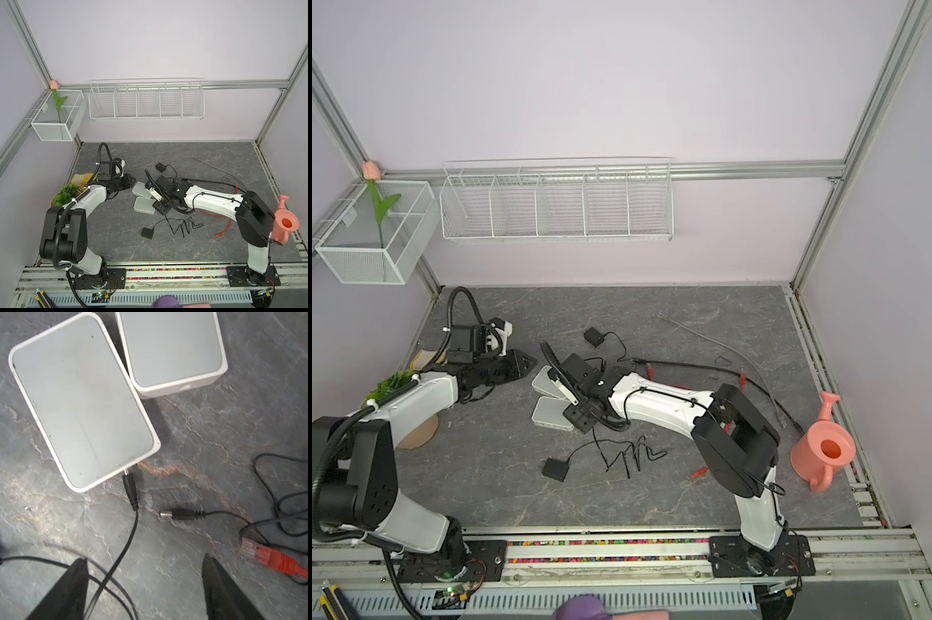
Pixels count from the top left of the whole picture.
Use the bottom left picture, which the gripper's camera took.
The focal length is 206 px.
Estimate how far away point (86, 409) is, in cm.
14.2
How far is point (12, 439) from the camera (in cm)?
16.0
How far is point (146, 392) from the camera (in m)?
0.15
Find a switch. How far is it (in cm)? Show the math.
Location: (83, 403)
Endpoints: (48, 329), (118, 474)
Span in the image = sqrt((118 - 48)**2 + (474 - 329)**2) = 161 px
Physical span ~ 10.5 cm
Depth = focal length * physical span / span in the image = 206 * 10.5 / 161 = 13.4 cm
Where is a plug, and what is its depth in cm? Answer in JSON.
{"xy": [130, 489], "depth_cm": 16.1}
